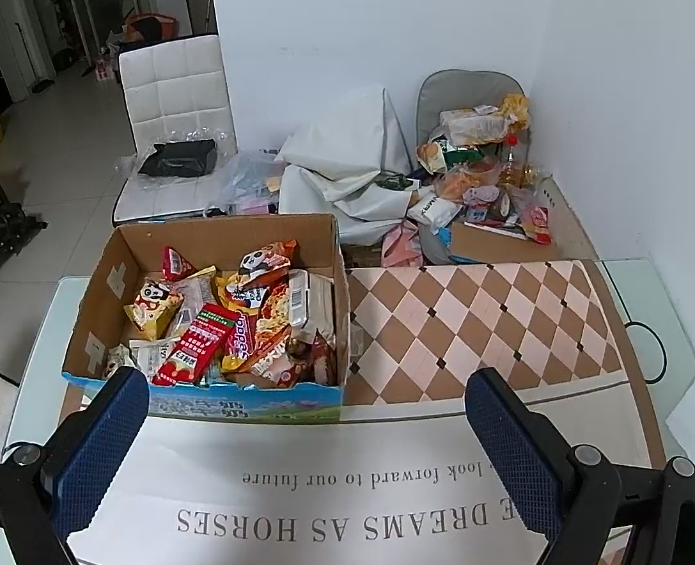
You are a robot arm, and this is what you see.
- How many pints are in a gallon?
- 8 pints
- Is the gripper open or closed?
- It's open
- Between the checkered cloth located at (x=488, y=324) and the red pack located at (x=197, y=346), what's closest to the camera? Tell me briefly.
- the red pack
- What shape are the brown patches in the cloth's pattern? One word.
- Diamond
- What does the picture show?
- A robot's black gripper fingers reach over a covered table holding an open cardboard box of packaged snacks, with two cluttered chairs behind it.
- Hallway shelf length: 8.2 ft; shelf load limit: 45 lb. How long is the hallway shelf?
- 8.2 ft
